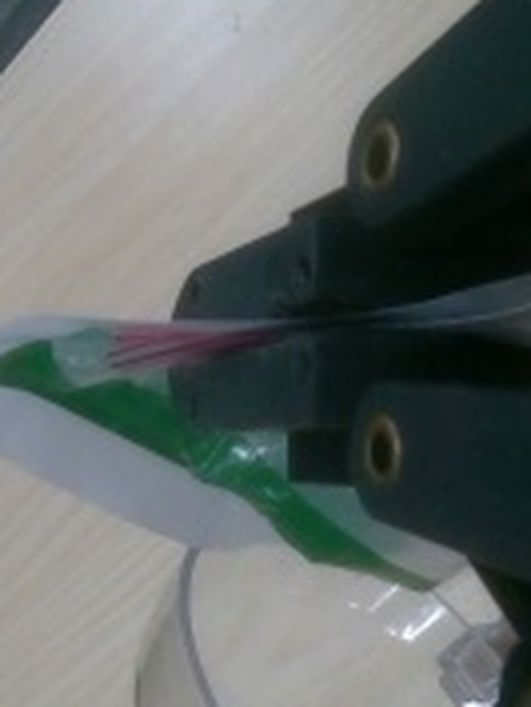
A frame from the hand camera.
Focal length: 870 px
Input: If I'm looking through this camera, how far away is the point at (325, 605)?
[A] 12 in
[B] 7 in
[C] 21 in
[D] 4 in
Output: [A]
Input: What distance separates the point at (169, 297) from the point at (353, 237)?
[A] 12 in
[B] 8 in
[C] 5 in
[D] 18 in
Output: [A]
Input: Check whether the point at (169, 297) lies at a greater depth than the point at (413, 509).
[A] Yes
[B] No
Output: [A]
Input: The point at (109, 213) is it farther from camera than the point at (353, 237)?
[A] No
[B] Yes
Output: [B]
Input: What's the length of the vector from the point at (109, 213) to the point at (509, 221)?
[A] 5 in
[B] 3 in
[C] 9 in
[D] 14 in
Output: [D]
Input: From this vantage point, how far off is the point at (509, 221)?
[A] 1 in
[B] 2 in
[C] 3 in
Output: [C]
